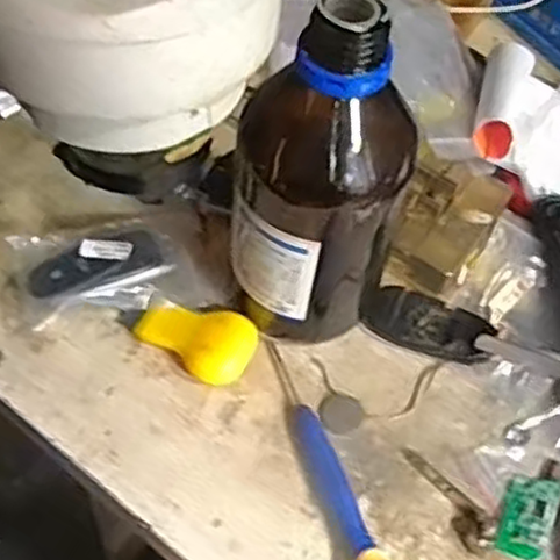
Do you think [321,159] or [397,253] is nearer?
[321,159]

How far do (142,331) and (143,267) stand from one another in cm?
3.3

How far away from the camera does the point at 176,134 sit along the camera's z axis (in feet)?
0.921

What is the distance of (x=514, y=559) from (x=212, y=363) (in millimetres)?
163

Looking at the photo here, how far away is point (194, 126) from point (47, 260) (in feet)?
0.578

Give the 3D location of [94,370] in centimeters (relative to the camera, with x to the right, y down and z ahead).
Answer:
(-9.0, 4.4, 41.3)

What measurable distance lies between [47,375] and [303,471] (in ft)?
0.429

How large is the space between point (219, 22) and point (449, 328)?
0.243 m

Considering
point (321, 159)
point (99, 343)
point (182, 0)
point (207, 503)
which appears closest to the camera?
point (182, 0)

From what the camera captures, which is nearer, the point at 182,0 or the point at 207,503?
the point at 182,0

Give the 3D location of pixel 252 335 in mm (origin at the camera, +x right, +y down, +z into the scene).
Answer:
(-13, 27, 409)

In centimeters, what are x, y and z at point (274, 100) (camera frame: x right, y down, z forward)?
(-0.2, -7.4, 33.7)

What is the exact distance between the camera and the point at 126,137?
0.273m

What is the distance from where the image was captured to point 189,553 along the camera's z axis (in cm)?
37.0

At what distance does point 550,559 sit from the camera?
0.376 m

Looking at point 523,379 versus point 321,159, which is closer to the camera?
point 321,159

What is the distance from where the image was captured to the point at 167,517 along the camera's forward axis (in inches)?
14.86

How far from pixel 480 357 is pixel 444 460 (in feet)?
0.183

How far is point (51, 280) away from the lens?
0.419m

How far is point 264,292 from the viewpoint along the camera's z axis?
0.392 m

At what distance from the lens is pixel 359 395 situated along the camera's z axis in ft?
1.358

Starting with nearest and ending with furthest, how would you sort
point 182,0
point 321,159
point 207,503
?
point 182,0 < point 321,159 < point 207,503

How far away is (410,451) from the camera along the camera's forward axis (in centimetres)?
40.0
